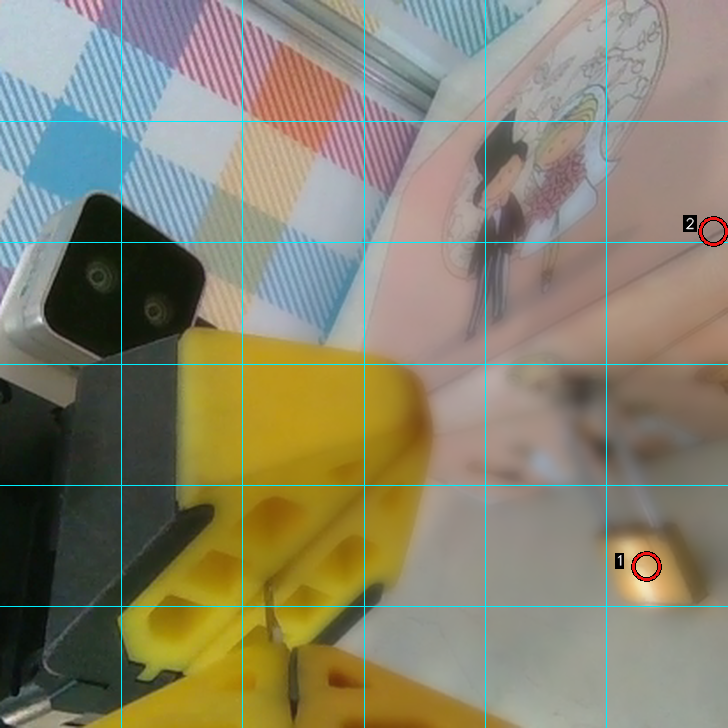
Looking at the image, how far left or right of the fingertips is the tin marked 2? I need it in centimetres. 10.4 centimeters right
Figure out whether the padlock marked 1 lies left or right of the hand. right
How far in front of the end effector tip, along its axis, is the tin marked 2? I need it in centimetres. 10.5 centimeters
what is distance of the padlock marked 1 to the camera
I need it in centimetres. 22.6 centimeters
